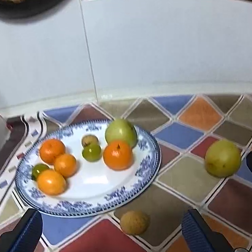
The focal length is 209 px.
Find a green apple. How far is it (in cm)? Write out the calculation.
Position in the image: (121, 132)
Opposite edges: (105, 129), (137, 135)
Apparent size = sqrt((137 - 105)^2 + (135 - 129)^2) = 33 px
True size ≈ 4.9 cm
Depth = focal length * true size / apparent size = 209 * 4.9 / 33 = 31.0 cm
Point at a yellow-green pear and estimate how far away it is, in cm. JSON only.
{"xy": [222, 158], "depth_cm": 22.9}
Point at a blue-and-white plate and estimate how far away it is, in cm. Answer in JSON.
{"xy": [141, 178], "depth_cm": 25.8}
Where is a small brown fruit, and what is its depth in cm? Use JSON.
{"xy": [134, 222], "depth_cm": 19.7}
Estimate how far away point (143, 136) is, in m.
0.331
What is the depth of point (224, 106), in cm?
36.7
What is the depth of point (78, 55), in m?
0.359
